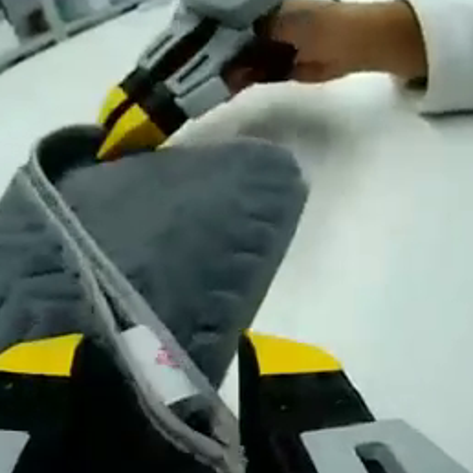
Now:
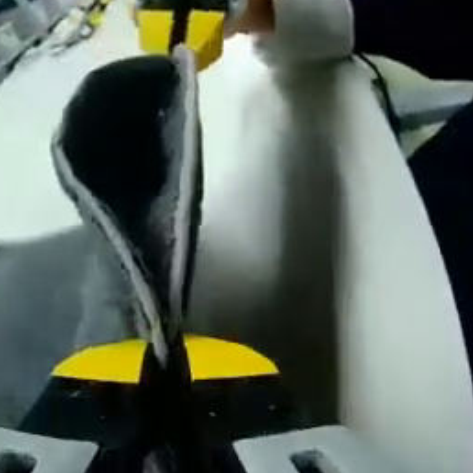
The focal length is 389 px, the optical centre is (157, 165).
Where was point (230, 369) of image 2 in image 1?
on the gripper
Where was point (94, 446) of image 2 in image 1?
on the gripper
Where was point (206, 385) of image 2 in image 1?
on the gripper
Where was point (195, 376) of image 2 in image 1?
on the gripper
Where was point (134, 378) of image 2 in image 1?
on the gripper
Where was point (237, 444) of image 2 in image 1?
on the gripper
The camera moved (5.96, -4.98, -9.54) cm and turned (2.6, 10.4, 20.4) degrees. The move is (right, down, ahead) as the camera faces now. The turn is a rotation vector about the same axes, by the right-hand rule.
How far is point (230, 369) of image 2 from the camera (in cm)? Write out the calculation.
Match in image 1: it moves with the camera, so can't triangulate
Estimated depth: about 9.0 cm
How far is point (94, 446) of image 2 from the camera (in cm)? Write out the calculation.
Match in image 1: it moves with the camera, so can't triangulate
Estimated depth: about 5.9 cm
